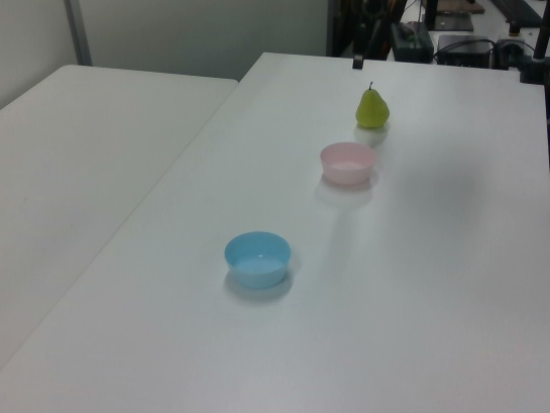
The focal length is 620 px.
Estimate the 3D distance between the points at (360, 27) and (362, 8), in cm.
4.1
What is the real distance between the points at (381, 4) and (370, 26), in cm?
5.1
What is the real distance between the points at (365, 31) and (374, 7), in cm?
5.2
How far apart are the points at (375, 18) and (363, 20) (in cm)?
5.1
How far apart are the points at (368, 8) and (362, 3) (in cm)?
1.6
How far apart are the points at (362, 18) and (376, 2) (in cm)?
4.1
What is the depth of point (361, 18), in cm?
125.2
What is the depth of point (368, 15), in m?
1.244
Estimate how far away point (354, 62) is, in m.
1.302
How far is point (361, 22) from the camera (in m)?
1.256
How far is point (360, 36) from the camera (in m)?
1.248
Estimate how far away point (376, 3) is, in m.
1.228
